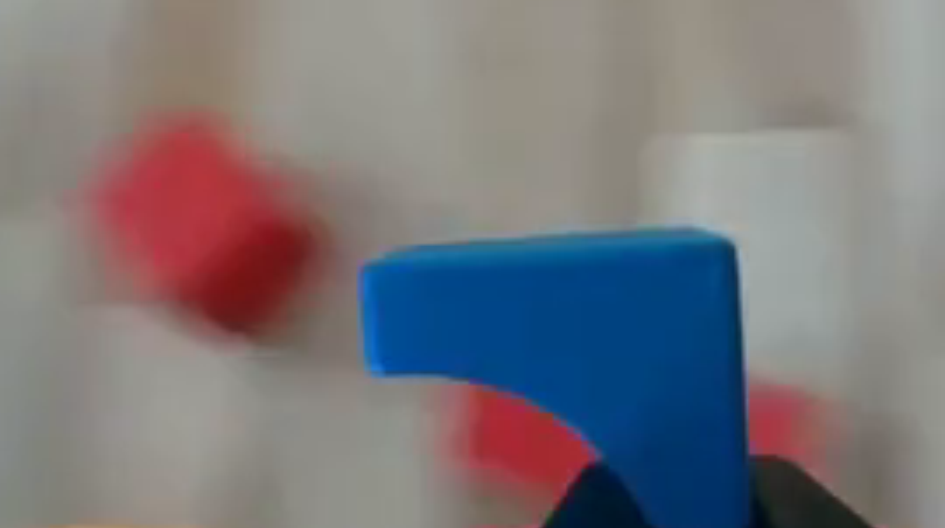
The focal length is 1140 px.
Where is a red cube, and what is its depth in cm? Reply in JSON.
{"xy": [204, 225], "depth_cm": 20.5}
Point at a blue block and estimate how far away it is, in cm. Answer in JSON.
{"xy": [575, 319], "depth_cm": 8.5}
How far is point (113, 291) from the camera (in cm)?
23.6
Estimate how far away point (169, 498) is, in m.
0.223
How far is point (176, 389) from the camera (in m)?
0.229
